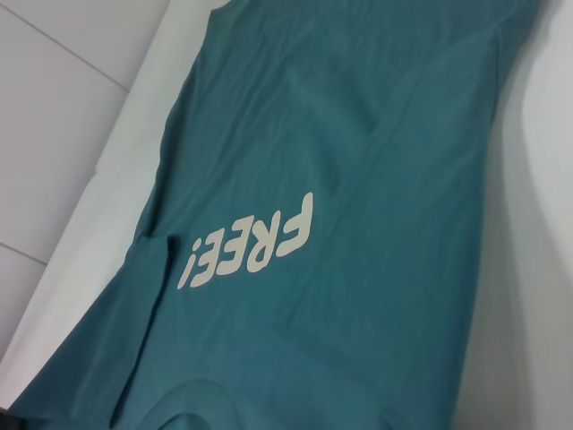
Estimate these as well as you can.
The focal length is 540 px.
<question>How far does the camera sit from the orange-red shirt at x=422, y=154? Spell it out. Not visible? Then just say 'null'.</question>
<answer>null</answer>
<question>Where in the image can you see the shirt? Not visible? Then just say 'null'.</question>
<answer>x=358, y=134</answer>
